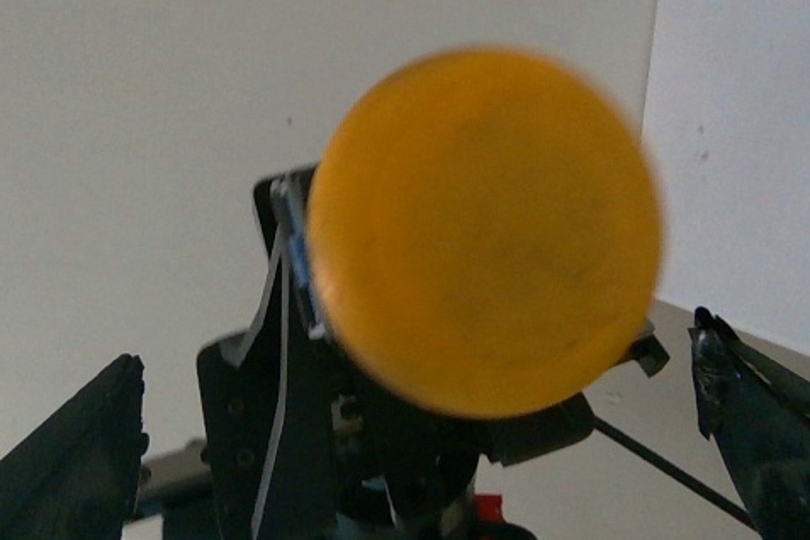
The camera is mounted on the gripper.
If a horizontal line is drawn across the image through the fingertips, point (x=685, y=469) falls below it.
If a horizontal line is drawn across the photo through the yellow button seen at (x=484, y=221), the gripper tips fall below it.
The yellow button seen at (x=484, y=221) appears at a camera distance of 7.5 centimetres.
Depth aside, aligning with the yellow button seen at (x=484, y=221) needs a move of 0.8 centimetres to the right and 3.1 centimetres up.
